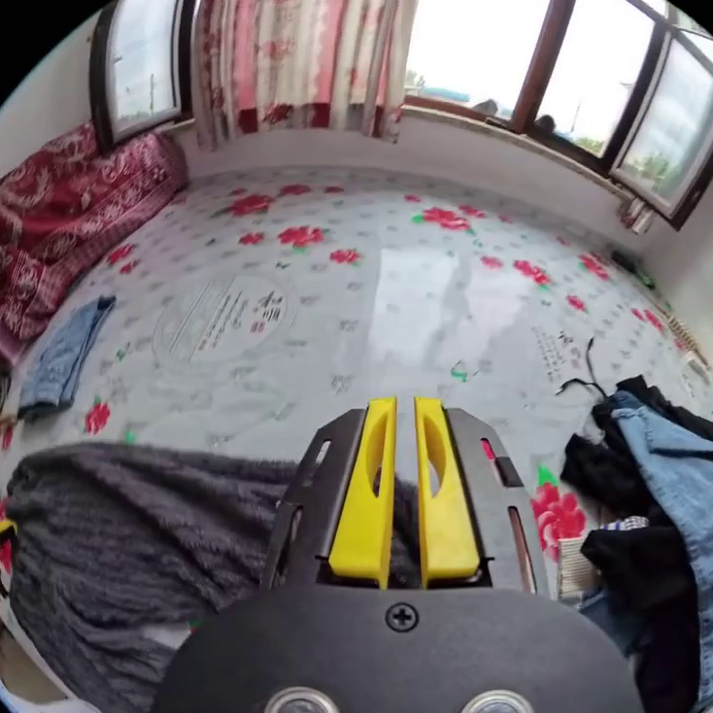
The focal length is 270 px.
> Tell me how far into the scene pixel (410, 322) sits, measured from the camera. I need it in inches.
Approximately 23.7 in.
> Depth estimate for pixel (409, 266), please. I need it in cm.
Approximately 73.9 cm.
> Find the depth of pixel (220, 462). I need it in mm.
Approximately 400 mm.
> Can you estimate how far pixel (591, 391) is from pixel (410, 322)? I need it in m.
Approximately 0.476 m.
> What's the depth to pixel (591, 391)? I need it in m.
Approximately 0.503 m.
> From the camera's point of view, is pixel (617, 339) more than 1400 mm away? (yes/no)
No.
